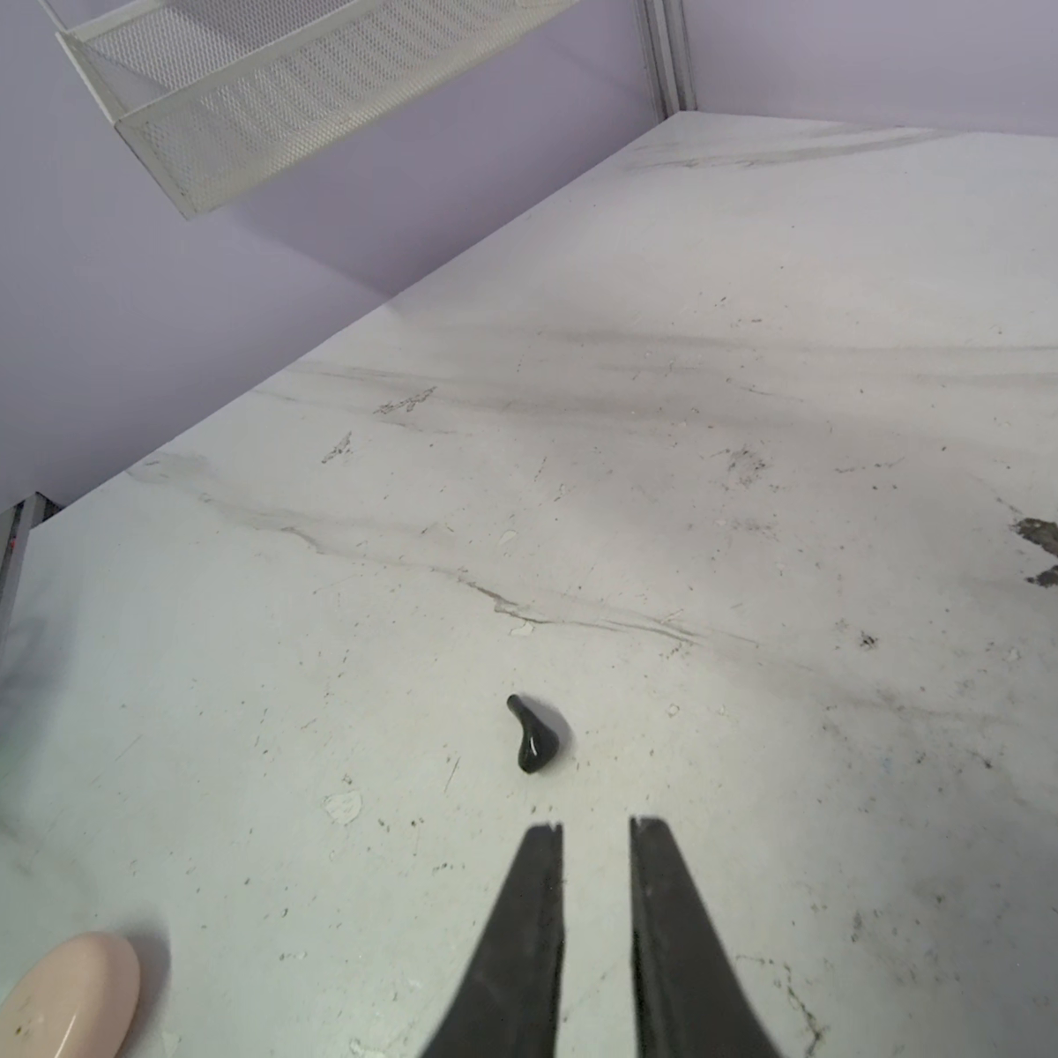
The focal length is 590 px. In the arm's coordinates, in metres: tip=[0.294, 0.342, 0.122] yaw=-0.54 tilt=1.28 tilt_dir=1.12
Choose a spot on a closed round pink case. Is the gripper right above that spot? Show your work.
Closed round pink case: pixel (63, 994)
Spot straight below the gripper: (698, 992)
Error right in the picture ≈ -0.211 m
Error up in the picture ≈ 0.005 m
Picture right, in the arm's axes = (cos(yaw), sin(yaw)) = (cos(-0.54), sin(-0.54)) = (0.858, -0.514)
Picture up, in the arm's axes = (-sin(yaw), cos(yaw)) = (0.514, 0.858)
Move = error right × picture right + error up × picture up = -0.211 × (0.858, -0.514) + 0.005 × (0.514, 0.858) = (-0.178, 0.113) m
Target = tip + move = (0.294, 0.342) + (-0.178, 0.113) = (0.116, 0.455) m
Length of the move = √((-0.178)² + 0.113²) = 0.211 m
Lined up (within 0.02 m)? 0.211 ≥ 0.02, so no
